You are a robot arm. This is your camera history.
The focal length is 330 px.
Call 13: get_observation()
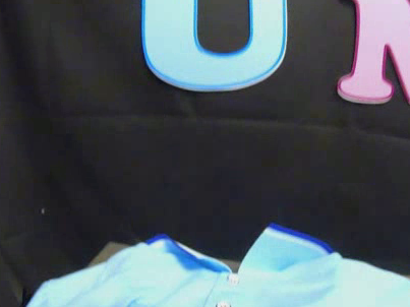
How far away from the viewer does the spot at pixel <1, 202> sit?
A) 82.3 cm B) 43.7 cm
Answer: A
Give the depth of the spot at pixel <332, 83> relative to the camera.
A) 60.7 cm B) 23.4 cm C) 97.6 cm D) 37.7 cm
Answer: A
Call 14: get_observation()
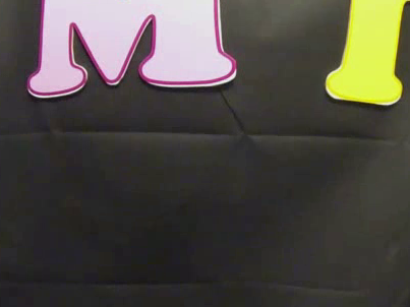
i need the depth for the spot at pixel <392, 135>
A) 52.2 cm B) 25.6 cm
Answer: A
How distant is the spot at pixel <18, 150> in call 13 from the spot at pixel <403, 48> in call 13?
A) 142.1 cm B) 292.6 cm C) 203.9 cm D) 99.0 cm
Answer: D
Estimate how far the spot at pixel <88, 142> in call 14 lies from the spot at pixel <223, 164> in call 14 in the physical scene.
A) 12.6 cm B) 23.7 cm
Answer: B
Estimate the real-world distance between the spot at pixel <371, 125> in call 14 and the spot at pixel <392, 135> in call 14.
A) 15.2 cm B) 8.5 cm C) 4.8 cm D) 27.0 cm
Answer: C
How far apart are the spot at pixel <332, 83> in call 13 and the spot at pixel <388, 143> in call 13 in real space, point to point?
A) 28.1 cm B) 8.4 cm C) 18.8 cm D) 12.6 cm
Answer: C
